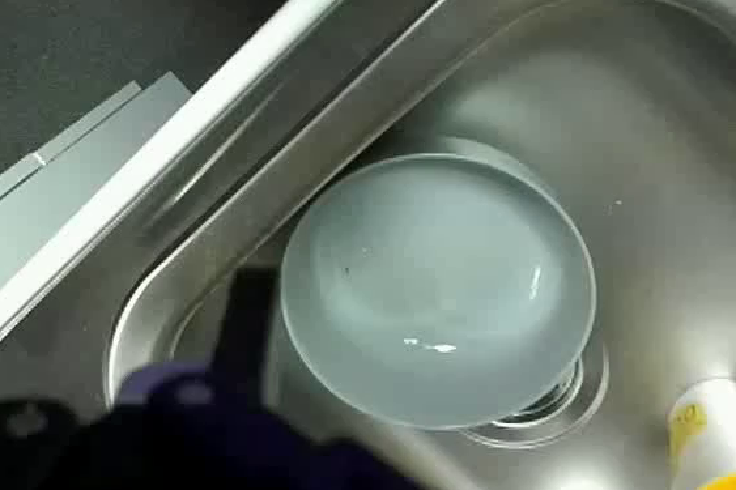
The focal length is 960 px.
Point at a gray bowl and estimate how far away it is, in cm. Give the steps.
Position in the image: (438, 295)
Edges: (438, 153), (438, 431)
Size in the image = 431 - 153 = 278 px
True size ≈ 16.8 cm
Depth = focal length · true size / size in the image = 960 · 16.8 / 278 = 58.0 cm
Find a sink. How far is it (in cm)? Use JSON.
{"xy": [672, 116], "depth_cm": 55.2}
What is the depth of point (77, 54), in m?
1.352
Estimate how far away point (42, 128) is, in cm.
140.0
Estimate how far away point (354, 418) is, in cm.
65.7
